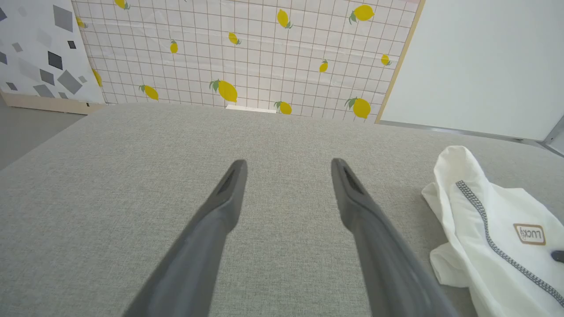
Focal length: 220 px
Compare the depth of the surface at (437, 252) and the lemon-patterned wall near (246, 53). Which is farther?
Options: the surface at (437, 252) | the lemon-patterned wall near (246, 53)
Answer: the lemon-patterned wall near (246, 53)
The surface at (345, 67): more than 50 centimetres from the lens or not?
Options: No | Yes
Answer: Yes
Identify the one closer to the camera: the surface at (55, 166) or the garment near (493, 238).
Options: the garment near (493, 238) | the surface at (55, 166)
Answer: the garment near (493, 238)
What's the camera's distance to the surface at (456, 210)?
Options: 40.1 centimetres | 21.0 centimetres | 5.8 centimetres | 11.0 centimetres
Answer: 21.0 centimetres
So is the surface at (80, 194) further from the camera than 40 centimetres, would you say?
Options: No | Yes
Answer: No
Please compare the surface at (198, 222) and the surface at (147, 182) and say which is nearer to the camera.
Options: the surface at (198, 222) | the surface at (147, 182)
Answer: the surface at (198, 222)
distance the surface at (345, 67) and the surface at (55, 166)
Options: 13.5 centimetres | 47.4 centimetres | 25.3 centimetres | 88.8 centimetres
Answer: 88.8 centimetres
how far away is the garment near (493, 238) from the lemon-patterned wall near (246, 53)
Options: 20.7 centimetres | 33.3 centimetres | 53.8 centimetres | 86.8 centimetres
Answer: 86.8 centimetres
